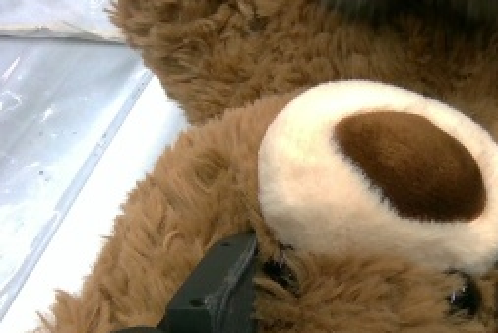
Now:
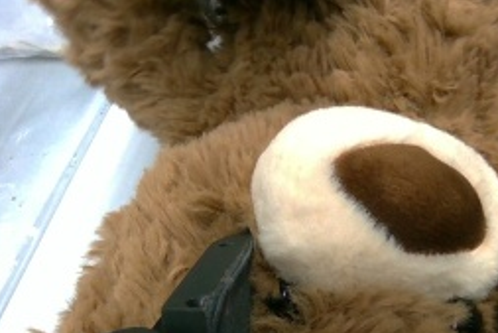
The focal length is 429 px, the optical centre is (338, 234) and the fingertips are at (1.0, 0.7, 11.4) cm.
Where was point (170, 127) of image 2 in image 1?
[200, 107]
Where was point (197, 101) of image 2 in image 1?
[230, 86]
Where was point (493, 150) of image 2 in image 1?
out of view
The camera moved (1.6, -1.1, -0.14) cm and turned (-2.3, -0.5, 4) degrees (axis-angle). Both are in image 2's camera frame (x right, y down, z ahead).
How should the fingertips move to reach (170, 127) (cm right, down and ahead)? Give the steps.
Same point in image 1: (200, 107)
Lens distortion: small
With the camera's turn undone = (200, 107) rotated by (2.3, 0.5, -4) degrees = (193, 98)
Shift in y = 98 − 127 = -29 px
Pixels from centre = 98 − 234 = -136 px
Depth = (focal length × move down − pixels from centre × move ahead) / shift = (429 × (-1.1) − (-136) × (-0.14)) / (-29) = (-471.9 − 19.04) / (-29) = -490.94 / (-29) = 16.9 cm
Right of the camera = (x − centre x) × depth / focal length = (170 − 338) × 16.9 / 429 = -6.6 cm
Down from the camera = (y − centre y) × depth / focal length = (127 − 234) × 16.9 / 429 = -4.2 cm
From the fingertips = (right, down, depth) − fingertips = (-6.6, -4.2, 16.9) − (1.0, 0.7, 11.4) = (-7.6, -4.9, 5.5) cm
Is that point where the fingertips would close? no
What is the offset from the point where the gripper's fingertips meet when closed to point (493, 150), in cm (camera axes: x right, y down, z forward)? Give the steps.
Same point in image 1: out of view, so can't triangulate
Estimated depth ≈ 14.6 cm
Right of the camera = (x − centre x) × depth / focal length = (493 − 338) × 14.6 / 429 = 5.3 cm
Down from the camera = (y − centre y) × depth / focal length = (150 − 234) × 14.6 / 429 = -2.9 cm
From the fingertips = (right, down, depth) − fingertips = (5.3, -2.9, 14.6) − (1.0, 0.7, 11.4) = (4.3, -3.6, 3.2) cm
Is that point where the fingertips would close? no
